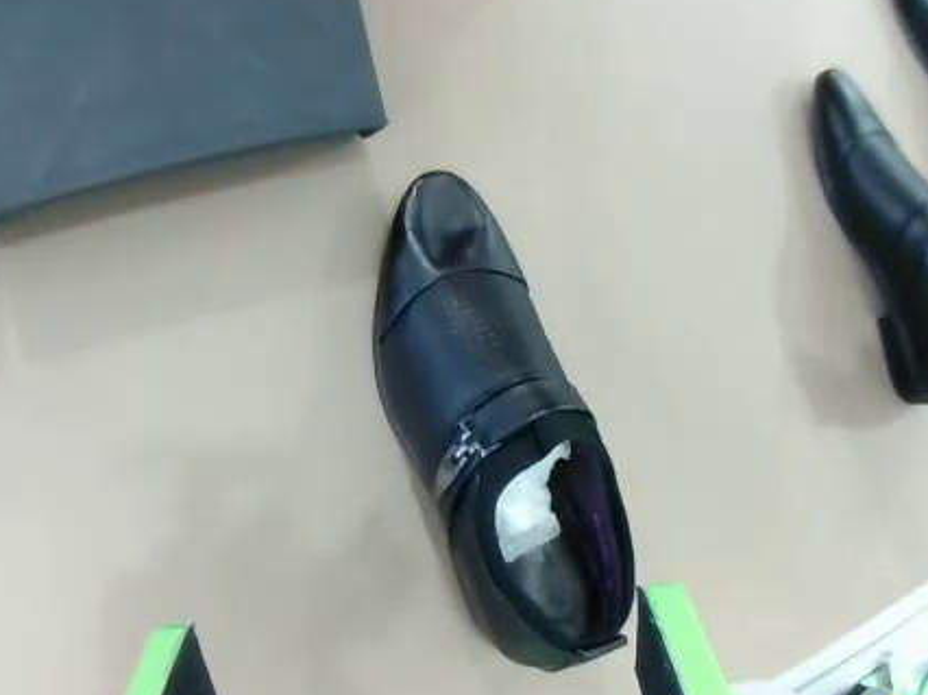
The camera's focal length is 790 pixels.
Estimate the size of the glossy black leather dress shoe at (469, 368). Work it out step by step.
Real size ≈ 25.9 cm
Edges: (400, 206), (593, 657)
Size in the image = sqrt((593 - 400)^2 + (657 - 206)^2) = 491 px
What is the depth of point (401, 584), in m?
0.432
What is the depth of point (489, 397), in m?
0.379
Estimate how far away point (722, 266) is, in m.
0.509
